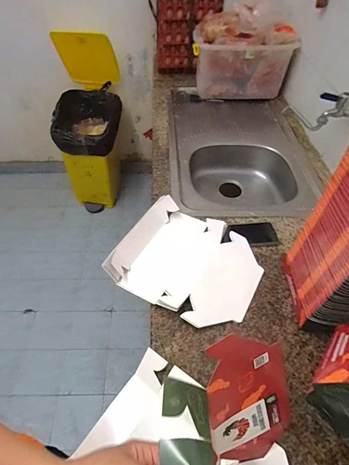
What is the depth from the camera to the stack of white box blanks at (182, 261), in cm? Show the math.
Edges: (127, 233), (253, 298)
Real size across the view ≈ 35.8 cm
Size in the image = √((253 − 127)² + (298 − 233)²) = 142 px
Focal length ≈ 300 px
Distance from the camera = focal length × real size ÷ size in the image = 300 × 35.8 ÷ 142 = 75.6 cm
